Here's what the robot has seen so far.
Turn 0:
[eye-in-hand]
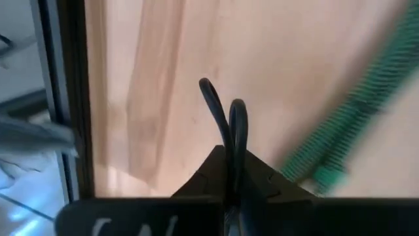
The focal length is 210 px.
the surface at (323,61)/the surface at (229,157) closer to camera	the surface at (229,157)
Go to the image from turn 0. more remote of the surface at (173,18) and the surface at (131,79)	the surface at (131,79)
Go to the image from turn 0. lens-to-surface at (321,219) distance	3.6 cm
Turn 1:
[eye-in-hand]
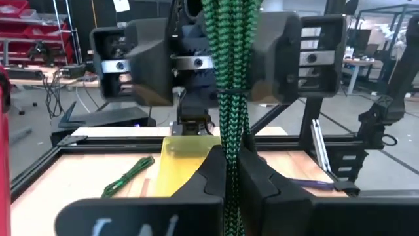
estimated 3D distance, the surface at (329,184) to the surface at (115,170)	53.3 cm
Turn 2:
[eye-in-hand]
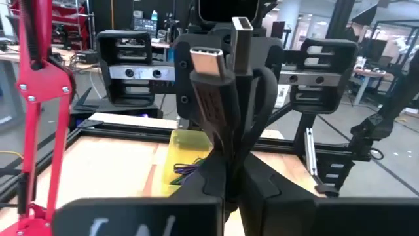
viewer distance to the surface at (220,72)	7.7 cm
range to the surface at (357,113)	415.6 cm
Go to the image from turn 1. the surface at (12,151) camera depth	223.8 cm
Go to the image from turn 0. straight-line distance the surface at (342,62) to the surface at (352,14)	2.2 cm
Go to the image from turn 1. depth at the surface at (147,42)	13.0 cm
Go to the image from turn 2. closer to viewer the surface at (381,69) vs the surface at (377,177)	the surface at (377,177)
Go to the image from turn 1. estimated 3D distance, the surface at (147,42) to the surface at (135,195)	41.5 cm
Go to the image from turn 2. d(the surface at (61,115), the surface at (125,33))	17.1 cm
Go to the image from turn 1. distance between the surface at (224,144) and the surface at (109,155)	59.8 cm
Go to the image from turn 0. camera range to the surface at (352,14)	9.9 cm
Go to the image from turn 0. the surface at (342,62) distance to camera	10.9 cm
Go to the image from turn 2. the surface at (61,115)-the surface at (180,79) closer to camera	the surface at (180,79)
